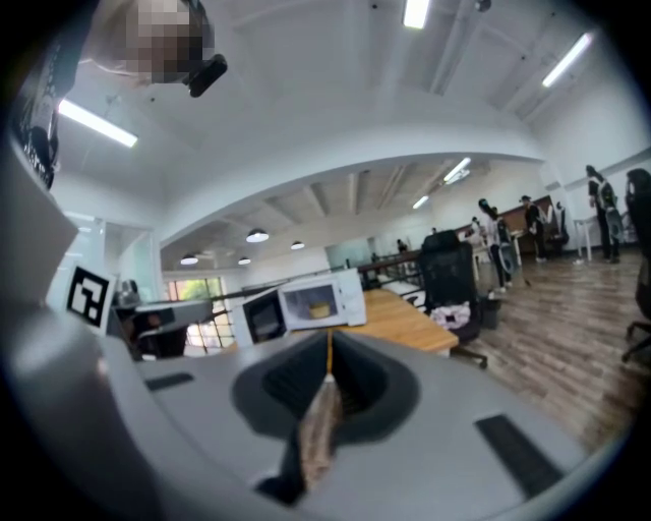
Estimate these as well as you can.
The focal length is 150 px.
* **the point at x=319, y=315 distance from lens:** 0.76 m
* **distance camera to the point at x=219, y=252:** 5.34 m
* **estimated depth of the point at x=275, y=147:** 1.78 m
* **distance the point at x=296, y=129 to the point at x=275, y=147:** 0.39 m
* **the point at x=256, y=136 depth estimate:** 1.81 m
